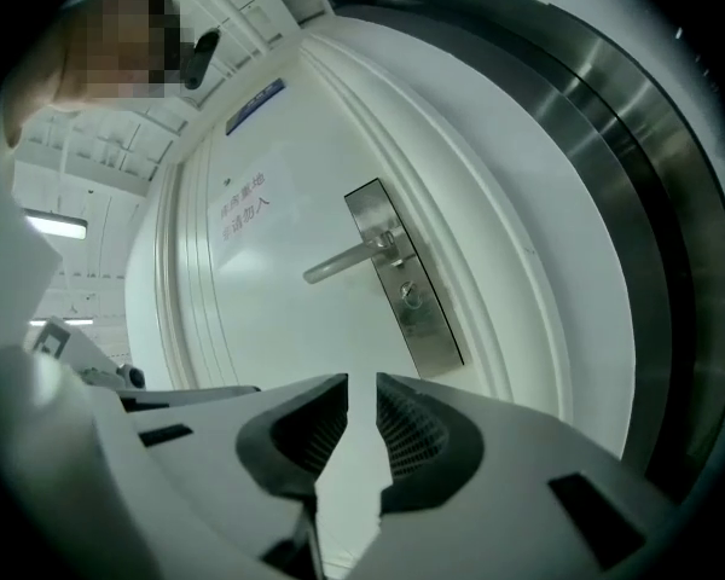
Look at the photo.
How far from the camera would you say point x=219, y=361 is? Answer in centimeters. Close to 42.0 centimeters.
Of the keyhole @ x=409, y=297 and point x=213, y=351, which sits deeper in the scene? The farther one is point x=213, y=351.
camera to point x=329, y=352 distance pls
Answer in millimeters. Its depth is about 308 millimeters.
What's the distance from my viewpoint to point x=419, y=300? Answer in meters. It's about 0.255 meters away.
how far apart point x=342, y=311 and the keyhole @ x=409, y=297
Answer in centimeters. Approximately 11.2 centimeters.
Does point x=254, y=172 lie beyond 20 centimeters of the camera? Yes
